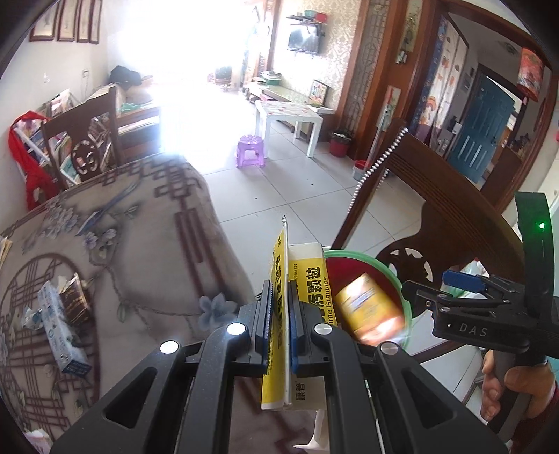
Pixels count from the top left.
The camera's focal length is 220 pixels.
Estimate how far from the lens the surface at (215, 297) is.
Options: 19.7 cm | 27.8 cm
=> 27.8 cm
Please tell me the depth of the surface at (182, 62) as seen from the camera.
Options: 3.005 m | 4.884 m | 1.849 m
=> 3.005 m
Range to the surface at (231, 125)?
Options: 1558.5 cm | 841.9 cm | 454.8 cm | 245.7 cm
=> 245.7 cm
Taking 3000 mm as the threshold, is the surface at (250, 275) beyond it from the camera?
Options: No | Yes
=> No
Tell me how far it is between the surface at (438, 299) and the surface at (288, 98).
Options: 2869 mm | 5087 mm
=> 2869 mm
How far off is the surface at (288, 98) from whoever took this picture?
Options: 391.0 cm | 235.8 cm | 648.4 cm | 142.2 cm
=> 235.8 cm
